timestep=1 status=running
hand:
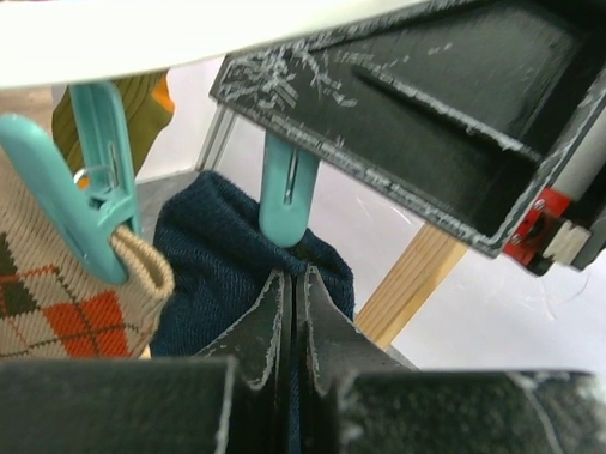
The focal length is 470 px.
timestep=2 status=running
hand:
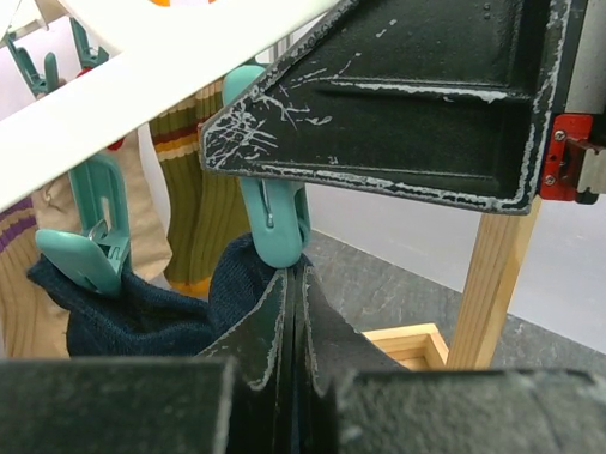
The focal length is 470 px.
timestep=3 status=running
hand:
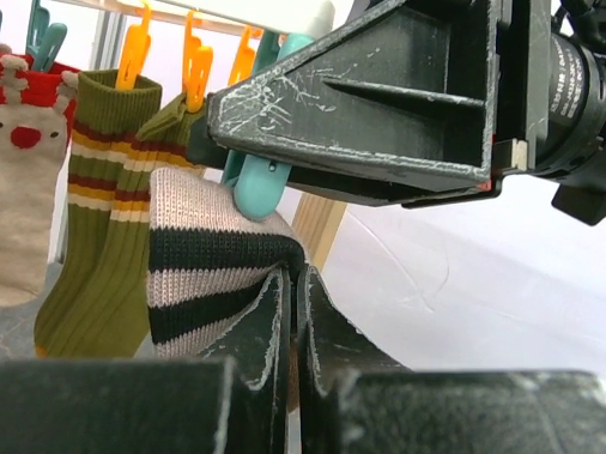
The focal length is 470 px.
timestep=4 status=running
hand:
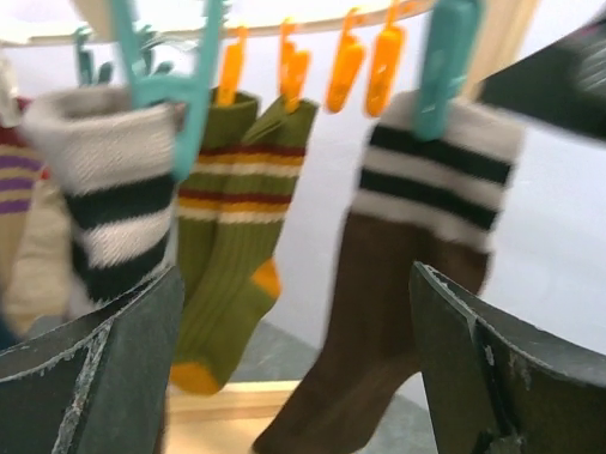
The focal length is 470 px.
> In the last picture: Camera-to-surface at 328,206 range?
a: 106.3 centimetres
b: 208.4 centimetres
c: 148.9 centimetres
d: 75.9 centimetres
d
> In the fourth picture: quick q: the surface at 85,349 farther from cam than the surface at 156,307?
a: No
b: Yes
a
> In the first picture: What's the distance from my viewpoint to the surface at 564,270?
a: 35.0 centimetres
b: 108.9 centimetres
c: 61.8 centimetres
c
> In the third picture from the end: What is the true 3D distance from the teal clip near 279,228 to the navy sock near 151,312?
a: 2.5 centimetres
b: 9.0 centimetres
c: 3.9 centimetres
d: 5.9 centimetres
d
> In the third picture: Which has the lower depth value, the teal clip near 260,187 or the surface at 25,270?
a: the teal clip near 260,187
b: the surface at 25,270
a
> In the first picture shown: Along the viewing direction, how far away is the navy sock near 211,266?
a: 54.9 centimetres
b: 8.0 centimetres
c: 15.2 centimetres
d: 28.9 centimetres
c
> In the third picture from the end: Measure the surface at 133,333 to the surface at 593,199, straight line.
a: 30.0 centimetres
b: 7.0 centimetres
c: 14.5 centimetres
c
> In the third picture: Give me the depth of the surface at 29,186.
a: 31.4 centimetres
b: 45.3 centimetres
a
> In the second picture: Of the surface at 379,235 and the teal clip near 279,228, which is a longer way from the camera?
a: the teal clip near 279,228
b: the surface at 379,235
b
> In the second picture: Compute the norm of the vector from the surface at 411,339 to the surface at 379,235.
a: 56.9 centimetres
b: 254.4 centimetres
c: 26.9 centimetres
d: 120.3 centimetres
c
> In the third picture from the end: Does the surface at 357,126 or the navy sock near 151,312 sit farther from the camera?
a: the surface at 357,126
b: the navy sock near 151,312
b
